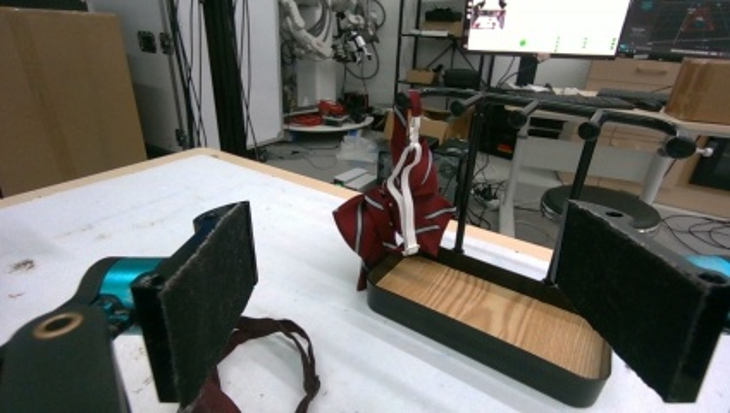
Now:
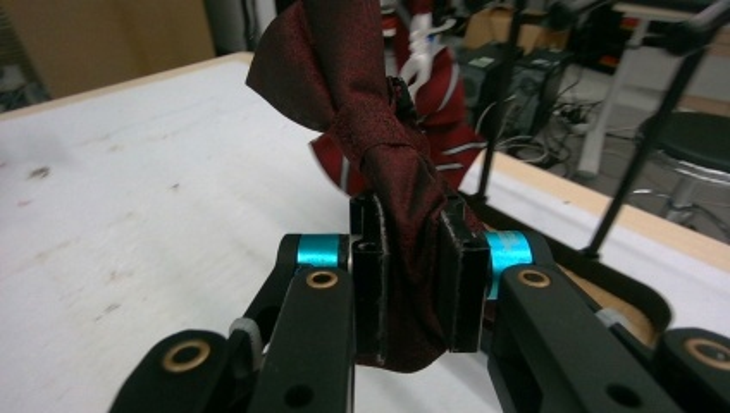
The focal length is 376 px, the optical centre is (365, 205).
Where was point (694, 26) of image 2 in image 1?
[594, 122]
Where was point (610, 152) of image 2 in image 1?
[521, 222]
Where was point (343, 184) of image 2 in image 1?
[357, 245]
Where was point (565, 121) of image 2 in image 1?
[480, 198]
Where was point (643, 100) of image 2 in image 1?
[537, 178]
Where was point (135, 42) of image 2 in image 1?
[60, 140]
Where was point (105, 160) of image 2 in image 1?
[96, 248]
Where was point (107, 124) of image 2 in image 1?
[86, 215]
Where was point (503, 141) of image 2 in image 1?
hidden
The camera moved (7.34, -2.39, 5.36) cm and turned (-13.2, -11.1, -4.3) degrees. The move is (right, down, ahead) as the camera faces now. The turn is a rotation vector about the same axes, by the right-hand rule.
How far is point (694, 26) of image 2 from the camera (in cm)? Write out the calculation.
In image 1: (594, 122)
Lens distortion: small
Corrected for the turn = (594, 122) rotated by (13.2, 11.1, 4.3) degrees = (748, 27)
Parallax in x = 748 - 694 = 54 px
Pixels from centre = 748 - 365 = 383 px
Depth = (focal length * move right - pixels from centre * move ahead) / parallax = (376 * 7.34 - 383 * 5.36) / 54 = (2759.84 - 2052.88) / 54 = 706.96 / 54 = 13.1 cm
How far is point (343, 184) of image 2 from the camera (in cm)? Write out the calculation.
In image 1: (357, 245)
Lens distortion: small
Corrected for the turn = (357, 245) rotated by (13.2, 11.1, 4.3) degrees = (431, 160)
Parallax in x = 431 - 343 = 88 px
Pixels from centre = 431 - 365 = 66 px
Depth = (focal length * move right - pixels from centre * move ahead) / parallax = (376 * 7.34 - 66 * 5.36) / 88 = (2759.84 - 353.76) / 88 = 2406.08 / 88 = 27.3 cm
